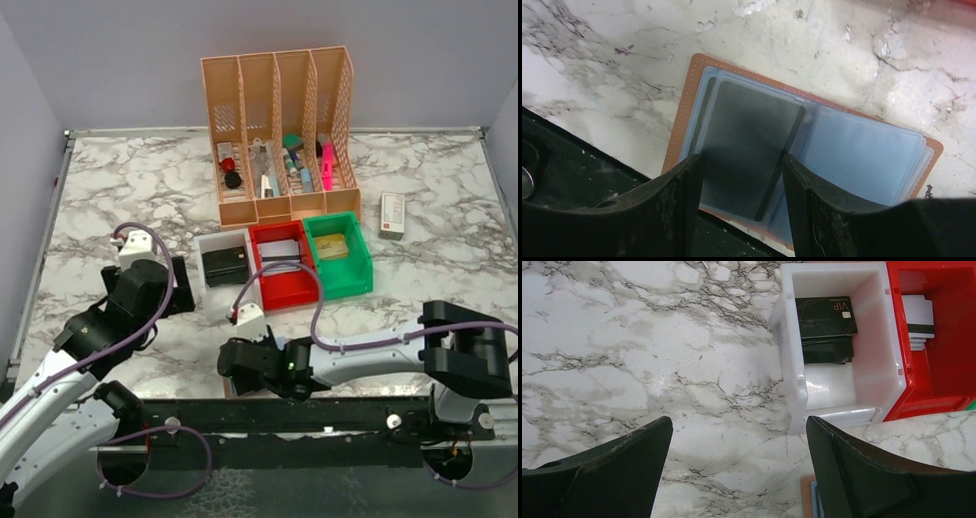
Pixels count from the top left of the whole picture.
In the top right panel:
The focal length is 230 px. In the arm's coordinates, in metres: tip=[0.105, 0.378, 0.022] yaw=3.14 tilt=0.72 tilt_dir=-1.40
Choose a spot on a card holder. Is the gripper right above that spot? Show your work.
Card holder: pixel (674, 133)
Spot straight below the gripper: (743, 156)
Offset right in the picture ≈ -0.050 m
Offset up in the picture ≈ 0.015 m
Picture right, in the arm's axes = (cos(yaw), sin(yaw)) = (cos(3.14), sin(3.14)) = (-1.000, 0.002)
Picture up, in the arm's axes = (-sin(yaw), cos(yaw)) = (-0.002, -1.000)
Move = offset right * picture right + offset up * picture up = -0.050 * (-1.000, 0.002) + 0.015 * (-0.002, -1.000) = (0.050, -0.015) m
New position = tip + move = (0.105, 0.378) + (0.050, -0.015) = (0.155, 0.363) m
Distance to move = sqrt(0.050^2 + (-0.015)^2) = 0.052 m
Lined up (within 0.02 m)? 0.052 >= 0.02, so no
